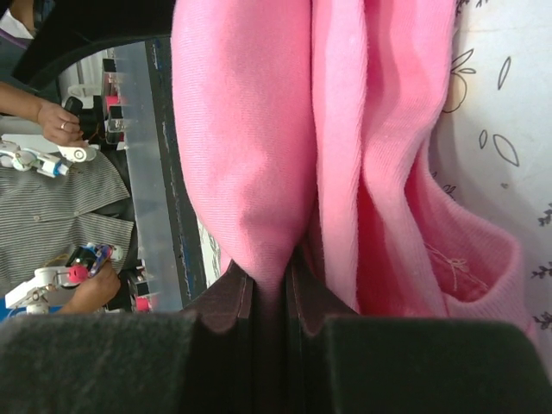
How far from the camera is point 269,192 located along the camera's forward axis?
0.105 meters

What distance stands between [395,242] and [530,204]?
1.32 inches

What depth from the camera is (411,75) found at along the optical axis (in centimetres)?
9.7

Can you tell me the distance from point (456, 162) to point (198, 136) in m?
0.075

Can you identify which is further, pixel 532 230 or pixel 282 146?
pixel 282 146

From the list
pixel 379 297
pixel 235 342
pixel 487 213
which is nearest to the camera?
pixel 235 342

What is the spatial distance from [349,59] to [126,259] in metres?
0.988

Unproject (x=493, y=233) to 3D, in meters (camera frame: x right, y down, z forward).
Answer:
(0.054, 0.006, 0.083)

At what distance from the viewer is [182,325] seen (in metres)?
0.039

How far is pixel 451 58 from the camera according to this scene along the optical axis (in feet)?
0.293

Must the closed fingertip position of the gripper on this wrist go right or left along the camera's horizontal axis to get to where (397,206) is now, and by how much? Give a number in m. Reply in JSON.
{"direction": "right", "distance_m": 0.035}

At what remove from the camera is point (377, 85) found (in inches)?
4.03

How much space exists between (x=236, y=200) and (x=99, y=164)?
1030 millimetres

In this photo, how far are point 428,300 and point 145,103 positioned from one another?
0.499 m

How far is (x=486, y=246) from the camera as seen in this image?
0.280 ft

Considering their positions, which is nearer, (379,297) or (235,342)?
(235,342)

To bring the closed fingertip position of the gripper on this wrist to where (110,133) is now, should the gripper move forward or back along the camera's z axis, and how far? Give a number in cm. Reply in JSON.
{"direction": "forward", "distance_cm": 74.3}

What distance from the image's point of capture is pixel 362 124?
10.0 centimetres

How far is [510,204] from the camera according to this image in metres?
0.082

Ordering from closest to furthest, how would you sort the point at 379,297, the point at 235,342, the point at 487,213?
the point at 235,342 < the point at 487,213 < the point at 379,297

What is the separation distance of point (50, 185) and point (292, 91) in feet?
3.387

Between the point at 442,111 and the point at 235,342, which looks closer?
the point at 235,342

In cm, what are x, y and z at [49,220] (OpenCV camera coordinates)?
(-62.1, 2.6, 91.8)

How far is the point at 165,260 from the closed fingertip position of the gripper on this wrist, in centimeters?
41.3

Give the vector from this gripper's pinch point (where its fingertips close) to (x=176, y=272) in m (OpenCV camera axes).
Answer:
(-0.134, 0.064, 0.309)

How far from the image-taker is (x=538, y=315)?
0.262 ft

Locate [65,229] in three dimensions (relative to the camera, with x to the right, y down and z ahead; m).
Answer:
(-0.586, 0.053, 0.935)
